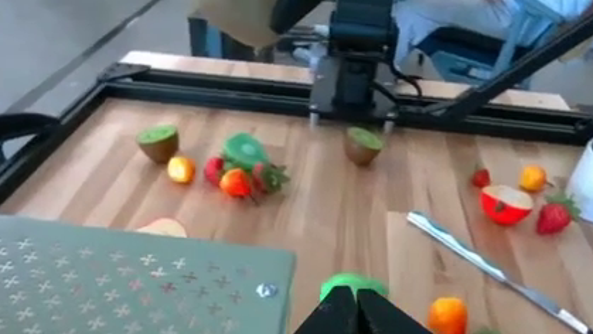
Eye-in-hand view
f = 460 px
The kiwi at (159, 139) is approximately 4.3 cm in width.
A string stretched from the kiwi at (159, 139) to the silver knife at (419, 220) would measure 31.2 cm.
